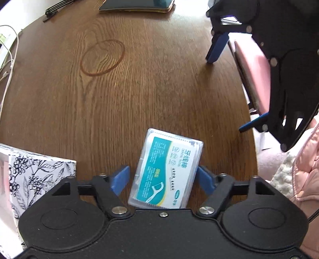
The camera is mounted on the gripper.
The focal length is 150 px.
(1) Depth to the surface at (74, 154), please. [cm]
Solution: Around 15.3 cm.
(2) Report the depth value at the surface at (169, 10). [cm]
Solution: Around 19.4 cm.
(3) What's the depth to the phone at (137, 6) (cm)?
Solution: Around 19.0 cm.
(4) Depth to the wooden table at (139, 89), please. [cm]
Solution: Around 16.6 cm.
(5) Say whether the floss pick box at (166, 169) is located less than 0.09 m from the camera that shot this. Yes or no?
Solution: No.
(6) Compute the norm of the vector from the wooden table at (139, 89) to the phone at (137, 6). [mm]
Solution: Around 177 mm.
